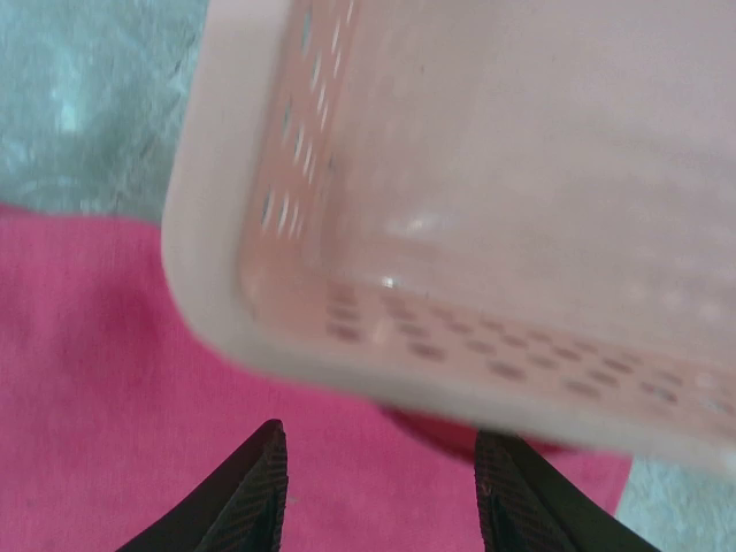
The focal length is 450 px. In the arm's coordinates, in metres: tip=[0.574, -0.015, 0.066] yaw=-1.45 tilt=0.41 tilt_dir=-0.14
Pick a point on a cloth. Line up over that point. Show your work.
Cloth: at (121, 413)
Spot straight below the gripper: (362, 375)
Gap right in the picture: about -0.076 m
Gap up in the picture: about -0.010 m
Picture right, in the arm's axes = (cos(yaw), sin(yaw)) = (cos(-1.45), sin(-1.45)) = (0.121, -0.993)
Picture up, in the arm's axes = (-sin(yaw), cos(yaw)) = (0.993, 0.121)
Move = gap right * picture right + gap up * picture up = -0.076 * (0.121, -0.993) + (-0.010) * (0.993, 0.121) = (-0.019, 0.074) m
Target = tip + move = (0.574, -0.015) + (-0.019, 0.074) = (0.555, 0.059) m
Distance to move = sqrt((-0.019)^2 + 0.074^2) = 0.076 m
Lined up already (within 0.02 m)? 0.076 >= 0.02, so no
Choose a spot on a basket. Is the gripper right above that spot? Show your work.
Basket: at (449, 212)
Spot straight below the gripper: (362, 375)
Gap right in the picture: about 0.029 m
Gap up in the picture: about 0.053 m
Picture right, in the arm's axes = (cos(yaw), sin(yaw)) = (cos(-1.45), sin(-1.45)) = (0.121, -0.993)
Picture up, in the arm's axes = (-sin(yaw), cos(yaw)) = (0.993, 0.121)
Move = gap right * picture right + gap up * picture up = 0.029 * (0.121, -0.993) + 0.053 * (0.993, 0.121) = (0.056, -0.022) m
Target = tip + move = (0.574, -0.015) + (0.056, -0.022) = (0.630, -0.037) m
Distance to move = sqrt(0.056^2 + (-0.022)^2) = 0.060 m
Lined up (within 0.02 m)? 0.060 >= 0.02, so no
